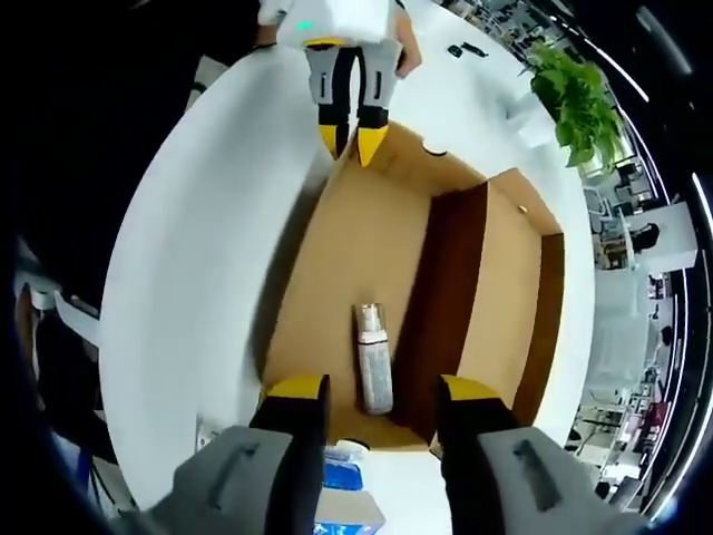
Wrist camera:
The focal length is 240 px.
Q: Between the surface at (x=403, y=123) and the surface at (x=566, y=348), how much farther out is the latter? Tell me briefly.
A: About 10.9 cm further away.
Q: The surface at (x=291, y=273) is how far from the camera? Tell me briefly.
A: Looks like 23.9 cm.
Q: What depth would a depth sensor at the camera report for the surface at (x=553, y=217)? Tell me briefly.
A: It's roughly 25.0 cm from the lens.
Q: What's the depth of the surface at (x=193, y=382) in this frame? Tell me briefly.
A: Its depth is about 17.9 cm.
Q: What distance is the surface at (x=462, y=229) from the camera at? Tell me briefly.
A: I'd say 25.6 cm.
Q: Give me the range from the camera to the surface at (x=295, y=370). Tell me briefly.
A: Roughly 22.4 cm.
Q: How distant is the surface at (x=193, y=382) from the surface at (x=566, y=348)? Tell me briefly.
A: Somewhere around 74.9 cm.
